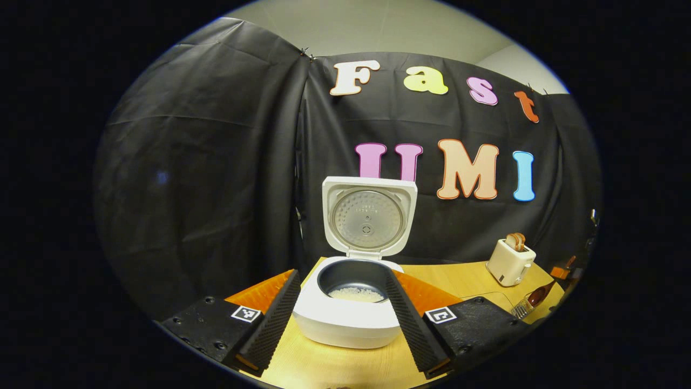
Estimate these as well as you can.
- range to the rice cooker located at column 351, row 307: 22.7 cm
- measured depth of the point at column 446, row 236: 69.3 cm
- the point at column 402, row 245 or the point at column 271, row 243 in front: The point at column 402, row 245
- the point at column 202, row 176 depth value: 35.1 cm
- deeper of the point at column 249, row 115 and the point at column 493, row 216: The point at column 493, row 216
